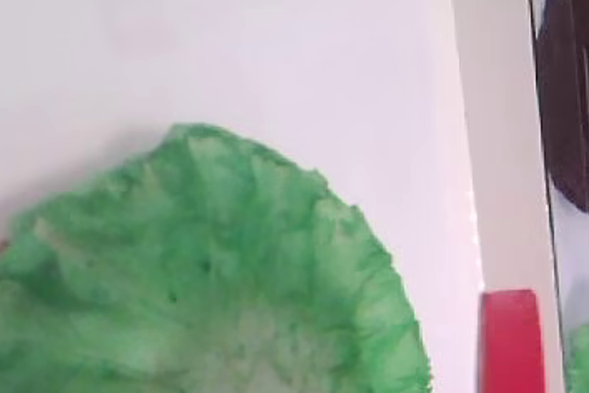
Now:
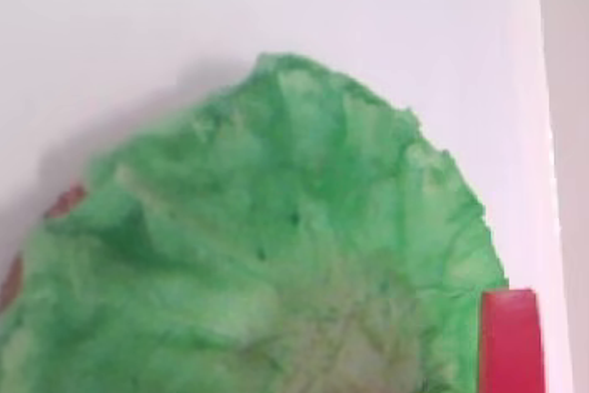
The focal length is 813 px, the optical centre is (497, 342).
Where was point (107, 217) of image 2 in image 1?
[24, 264]
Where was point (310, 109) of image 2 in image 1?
[221, 170]
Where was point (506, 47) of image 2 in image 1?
[426, 113]
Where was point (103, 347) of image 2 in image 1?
[21, 376]
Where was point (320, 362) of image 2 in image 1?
out of view
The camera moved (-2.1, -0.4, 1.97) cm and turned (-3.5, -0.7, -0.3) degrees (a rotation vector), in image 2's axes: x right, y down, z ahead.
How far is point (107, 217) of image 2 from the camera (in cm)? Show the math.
Match in image 1: (24, 264)
Lens distortion: small
Without the rotation = (24, 264) rotated by (3.5, 0.7, 0.3) degrees = (34, 212)
Parallax in x = 34 − 107 = -73 px
Pixels from centre = 34 − 497 = -463 px
Depth = (focal length × move right − pixels from centre × move ahead) / parallax = (813 × (-2.1) − (-463) × 1.97) / (-73) = (-1707.3 − (-912.11)) / (-73) = -795.19 / (-73) = 10.9 cm
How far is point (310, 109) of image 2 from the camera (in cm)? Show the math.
Match in image 1: (221, 170)
Lens distortion: small
Without the rotation = (221, 170) rotated by (3.5, 0.7, 0.3) degrees = (229, 117)
Parallax in x = 229 − 310 = -81 px
Pixels from centre = 229 − 497 = -268 px
Depth = (focal length × move right − pixels from centre × move ahead) / parallax = (813 × (-2.1) − (-268) × 1.97) / (-81) = (-1707.3 − (-527.96)) / (-81) = -1179.34 / (-81) = 14.6 cm
